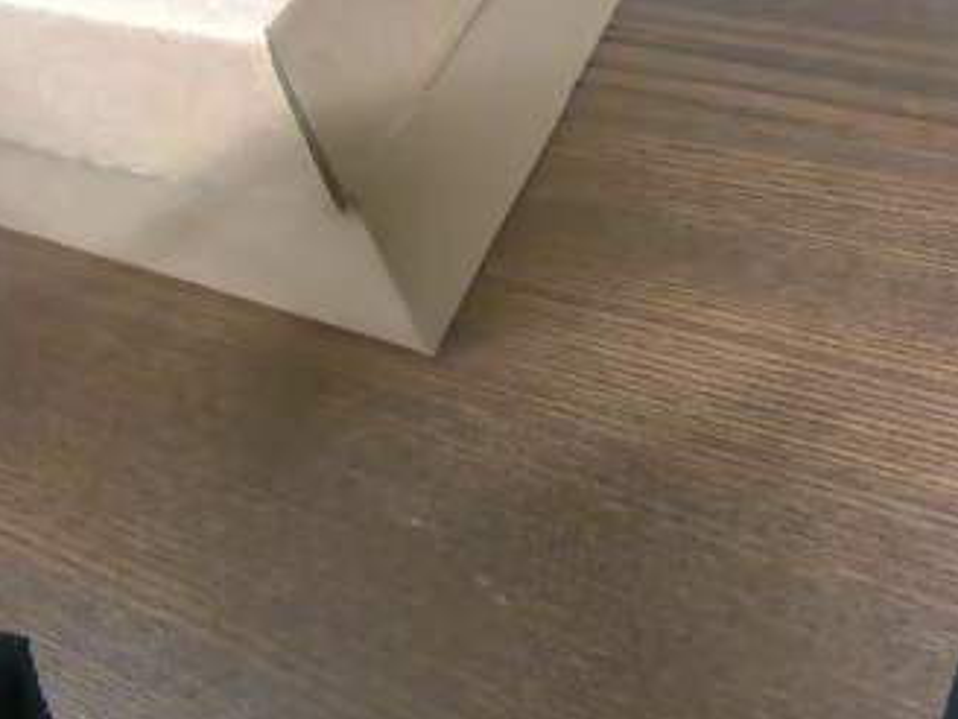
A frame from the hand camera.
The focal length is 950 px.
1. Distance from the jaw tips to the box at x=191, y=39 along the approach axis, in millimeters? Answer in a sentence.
The along-axis distance from the fingertips to the box at x=191, y=39 works out to 86 millimeters.
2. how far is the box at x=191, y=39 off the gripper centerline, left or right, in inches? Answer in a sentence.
Centering the tool tip on the box at x=191, y=39 calls for a sideways translation of 2.0 inches left.
